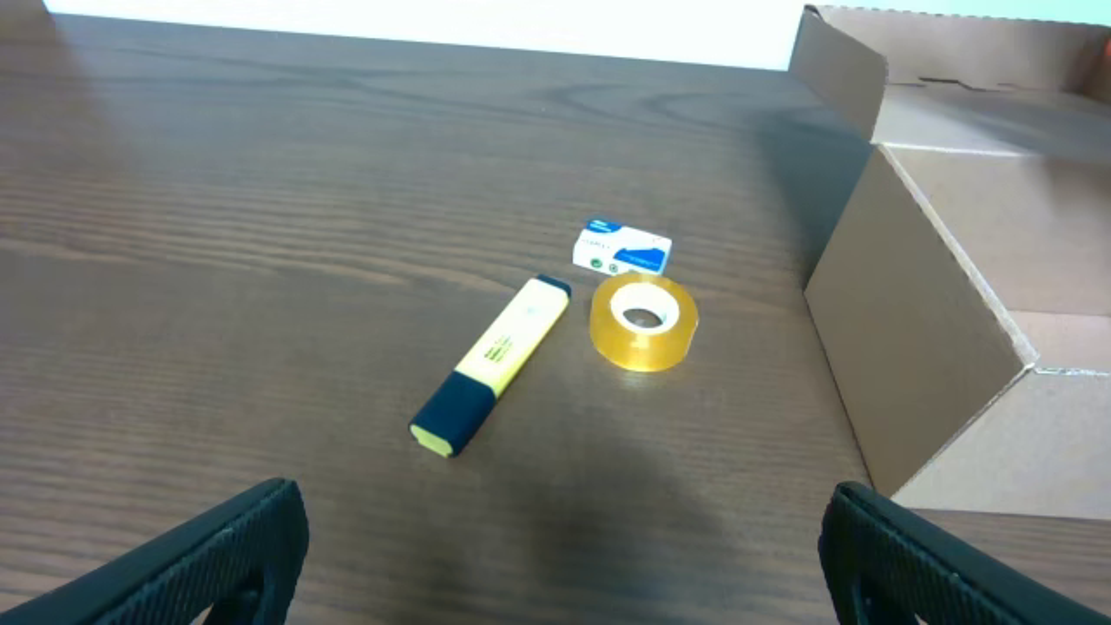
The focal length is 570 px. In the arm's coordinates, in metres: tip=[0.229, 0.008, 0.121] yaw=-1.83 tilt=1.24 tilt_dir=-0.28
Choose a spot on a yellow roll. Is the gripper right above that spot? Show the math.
Yellow roll: at (637, 348)
Where the gripper would land: below the image
Offset right in the image ≈ 0.047 m
Offset up in the image ≈ 0.143 m
Image right, in the arm's axes = (cos(yaw), sin(yaw)) = (cos(-1.83), sin(-1.83)) = (-0.256, -0.967)
Image up, in the arm's axes = (-sin(yaw), cos(yaw)) = (0.967, -0.256)
Move = offset right · image right + offset up · image up = 0.047 · (-0.256, -0.967) + 0.143 · (0.967, -0.256) = (0.126, -0.082) m
New position = tip + move = (0.229, 0.008) + (0.126, -0.082) = (0.355, -0.074) m
Length of the move = √(0.126² + (-0.082)²) = 0.150 m
Lined up (within 0.02 m)? 0.150 ≥ 0.02, so no
